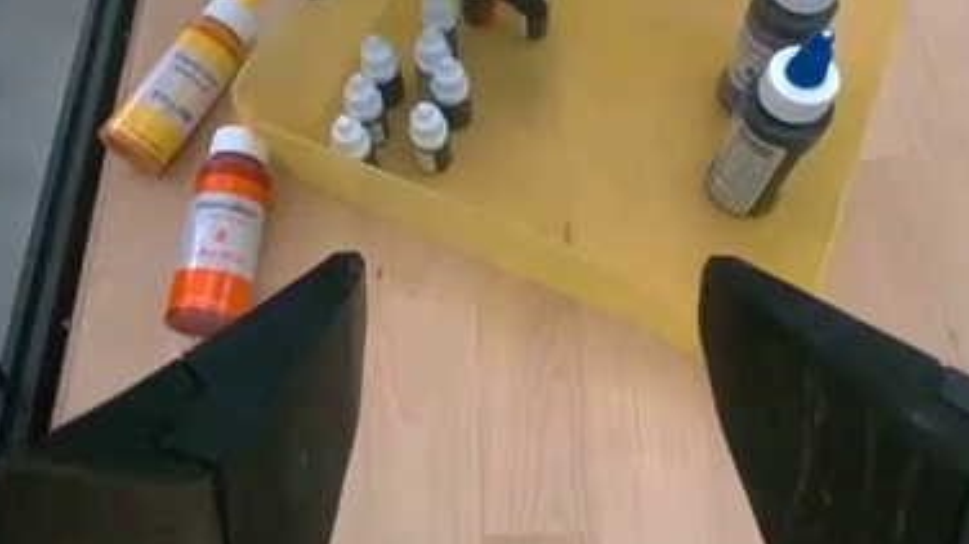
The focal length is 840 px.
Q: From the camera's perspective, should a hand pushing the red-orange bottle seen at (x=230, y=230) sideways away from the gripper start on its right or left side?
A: Right
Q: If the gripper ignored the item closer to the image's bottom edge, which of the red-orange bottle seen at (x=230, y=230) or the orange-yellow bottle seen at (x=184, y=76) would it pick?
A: The orange-yellow bottle
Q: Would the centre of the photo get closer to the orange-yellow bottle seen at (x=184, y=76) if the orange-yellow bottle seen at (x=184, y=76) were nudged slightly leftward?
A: No
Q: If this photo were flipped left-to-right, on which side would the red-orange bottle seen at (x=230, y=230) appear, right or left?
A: Right
